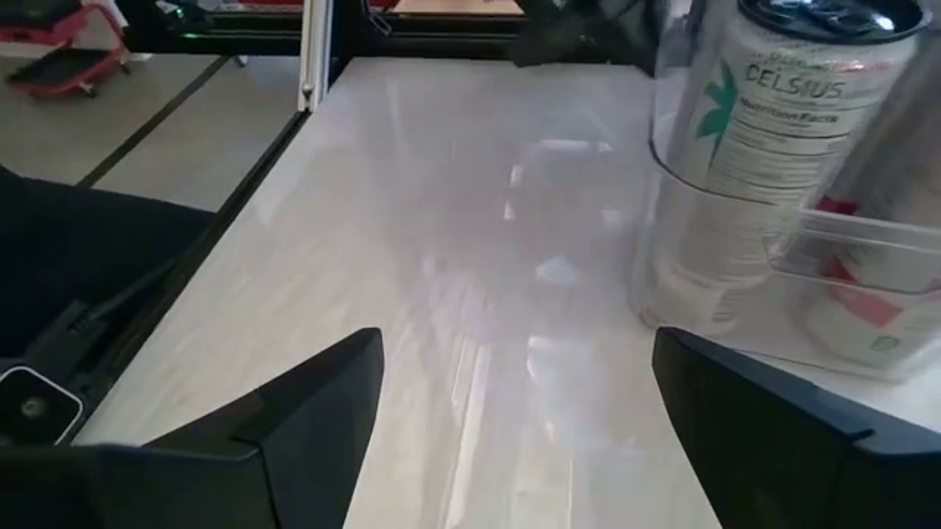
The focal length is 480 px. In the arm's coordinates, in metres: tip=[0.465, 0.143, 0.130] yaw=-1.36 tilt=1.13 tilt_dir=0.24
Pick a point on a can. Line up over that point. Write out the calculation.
Can: at (809, 58)
Spot straight below the gripper: (521, 524)
Gap right in the picture ≈ 0.096 m
Gap up in the picture ≈ 0.090 m
Picture right, in the arm's axes = (cos(yaw), sin(yaw)) = (cos(-1.36), sin(-1.36)) = (0.209, -0.978)
Picture up, in the arm's axes = (-sin(yaw), cos(yaw)) = (0.978, 0.209)
Move = gap right * picture right + gap up * picture up = 0.096 * (0.209, -0.978) + 0.090 * (0.978, 0.209) = (0.108, -0.075) m
New position = tip + move = (0.465, 0.143) + (0.108, -0.075) = (0.573, 0.068) m
Distance to move = sqrt(0.108^2 + (-0.075)^2) = 0.131 m
Already lined up (within 0.02 m)? 0.131 >= 0.02, so no
